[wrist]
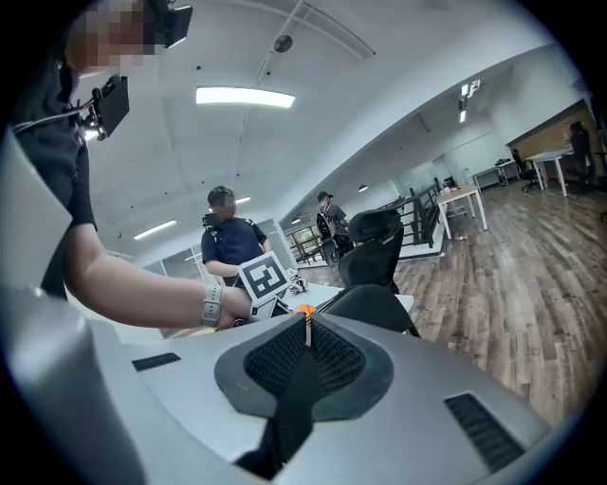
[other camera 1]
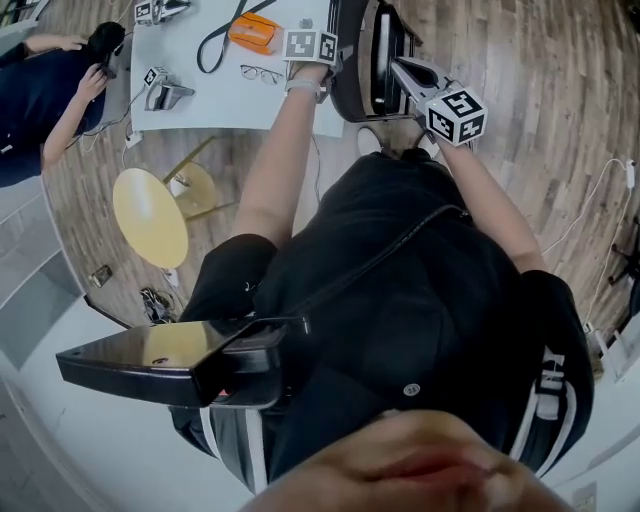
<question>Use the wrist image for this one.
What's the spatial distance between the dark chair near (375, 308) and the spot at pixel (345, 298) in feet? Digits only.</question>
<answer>0.3</answer>
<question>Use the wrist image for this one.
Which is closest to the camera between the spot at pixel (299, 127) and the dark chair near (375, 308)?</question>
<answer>dark chair near (375, 308)</answer>
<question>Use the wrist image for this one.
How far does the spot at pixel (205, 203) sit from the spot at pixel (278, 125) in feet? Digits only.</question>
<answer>11.4</answer>
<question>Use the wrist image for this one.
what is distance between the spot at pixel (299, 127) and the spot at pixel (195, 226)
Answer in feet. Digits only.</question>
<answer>14.1</answer>
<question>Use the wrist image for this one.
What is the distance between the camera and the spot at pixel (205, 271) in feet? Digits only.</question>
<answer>12.9</answer>
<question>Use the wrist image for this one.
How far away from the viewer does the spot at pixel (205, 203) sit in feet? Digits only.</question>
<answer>13.8</answer>
